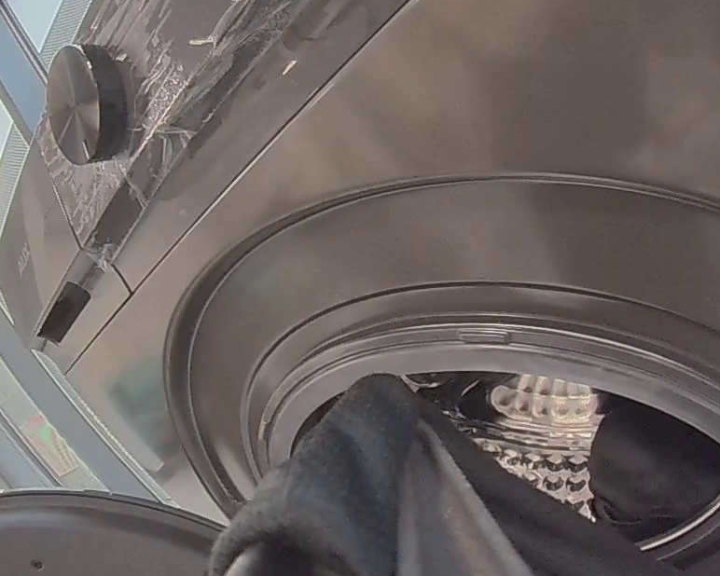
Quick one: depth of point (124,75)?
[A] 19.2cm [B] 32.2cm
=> [A] 19.2cm
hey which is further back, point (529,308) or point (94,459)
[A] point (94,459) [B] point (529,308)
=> [A] point (94,459)
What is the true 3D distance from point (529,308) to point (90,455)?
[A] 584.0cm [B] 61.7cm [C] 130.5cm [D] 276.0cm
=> [D] 276.0cm
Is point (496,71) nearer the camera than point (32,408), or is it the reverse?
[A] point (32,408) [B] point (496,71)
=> [B] point (496,71)
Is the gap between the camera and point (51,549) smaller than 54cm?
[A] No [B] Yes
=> [B] Yes
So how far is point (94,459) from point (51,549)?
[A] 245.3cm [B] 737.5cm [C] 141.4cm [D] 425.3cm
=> [A] 245.3cm
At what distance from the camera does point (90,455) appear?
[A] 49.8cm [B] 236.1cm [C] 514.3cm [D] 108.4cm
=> [B] 236.1cm
